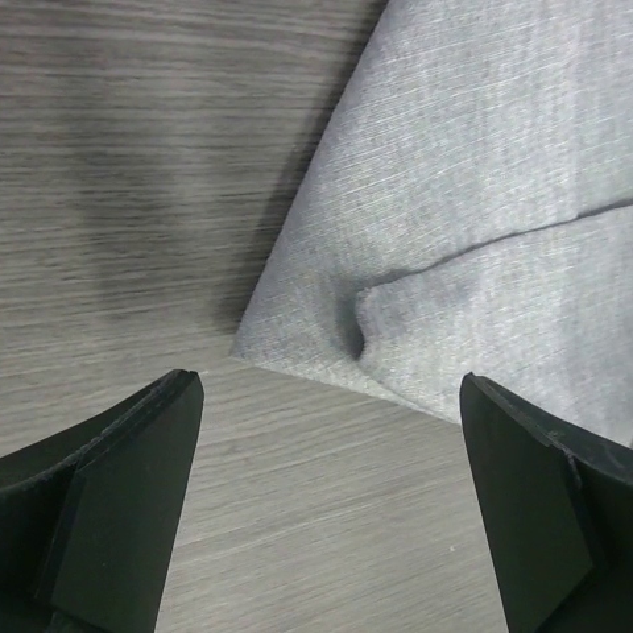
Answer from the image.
Input: Sideways distance, fingertips to the cloth near column 491, row 124?
Output: The left/right displacement of the cloth near column 491, row 124 relative to the tool tip is 6.4 centimeters to the right.
Input: how far is the cloth near column 491, row 124 in front of gripper along the direction its pointing
Output: The forward offset of the cloth near column 491, row 124 from the gripper's fingertips along the approach axis is 11.0 centimeters.
